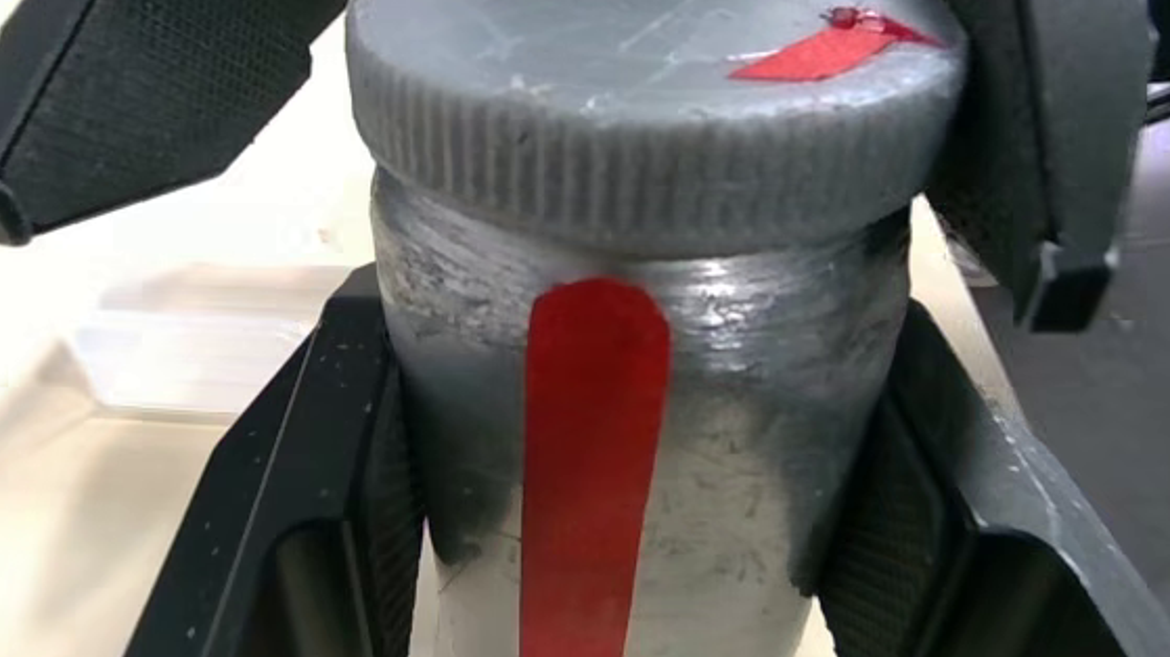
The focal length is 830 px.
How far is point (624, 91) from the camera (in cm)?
5.3
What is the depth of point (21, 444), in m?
0.252
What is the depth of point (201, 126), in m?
0.076
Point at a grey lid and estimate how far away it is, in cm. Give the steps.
Position in the image: (541, 63)
Edges: (352, 86), (959, 86)
Apparent span = 959 - 352 = 607 px
Actual span ~ 4.3 cm
Distance from the camera = focal length * actual span / apparent span = 830 * 4.3 / 607 = 5.9 cm
